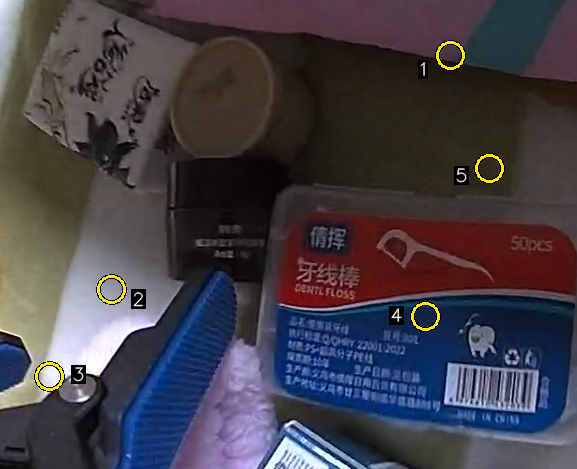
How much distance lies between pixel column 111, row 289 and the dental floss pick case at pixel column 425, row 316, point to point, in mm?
105 millimeters

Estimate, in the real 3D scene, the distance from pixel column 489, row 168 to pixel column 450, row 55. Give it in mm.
30 millimeters

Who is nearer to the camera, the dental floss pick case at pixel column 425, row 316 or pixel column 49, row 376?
The dental floss pick case at pixel column 425, row 316

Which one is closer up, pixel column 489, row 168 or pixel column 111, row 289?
Pixel column 489, row 168

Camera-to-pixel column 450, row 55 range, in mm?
126 millimeters

